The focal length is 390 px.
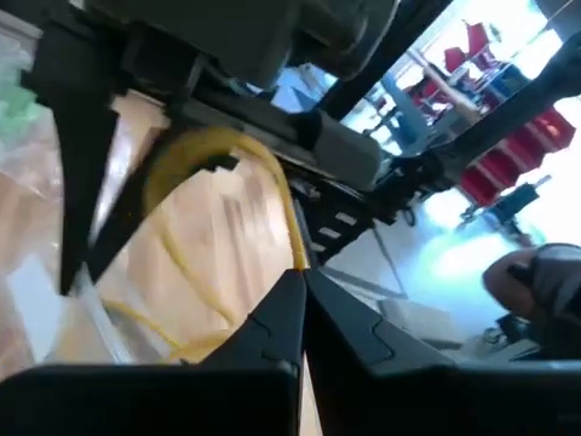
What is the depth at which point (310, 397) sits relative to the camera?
1.147ft

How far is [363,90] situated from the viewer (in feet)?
1.753

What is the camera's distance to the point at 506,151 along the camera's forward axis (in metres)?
4.302

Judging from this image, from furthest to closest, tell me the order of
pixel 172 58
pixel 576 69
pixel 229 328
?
1. pixel 576 69
2. pixel 229 328
3. pixel 172 58

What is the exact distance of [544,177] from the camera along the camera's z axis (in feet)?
13.502

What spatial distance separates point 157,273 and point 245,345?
0.283 metres

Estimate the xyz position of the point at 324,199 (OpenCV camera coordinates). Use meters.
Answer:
(0.057, -0.032, 0.673)

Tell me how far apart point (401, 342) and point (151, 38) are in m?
0.104

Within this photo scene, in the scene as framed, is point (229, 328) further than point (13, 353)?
Yes

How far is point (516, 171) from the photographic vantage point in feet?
13.907

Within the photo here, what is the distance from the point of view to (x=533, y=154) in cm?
414.8

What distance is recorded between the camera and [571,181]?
3979 mm

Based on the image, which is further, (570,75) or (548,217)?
(548,217)

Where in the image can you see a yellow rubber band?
(282,193)

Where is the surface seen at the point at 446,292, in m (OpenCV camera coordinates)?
(1.197, 0.577, 3.090)

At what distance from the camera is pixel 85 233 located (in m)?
0.135

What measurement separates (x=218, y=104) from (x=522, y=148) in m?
4.792

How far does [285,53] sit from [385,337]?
0.061 meters
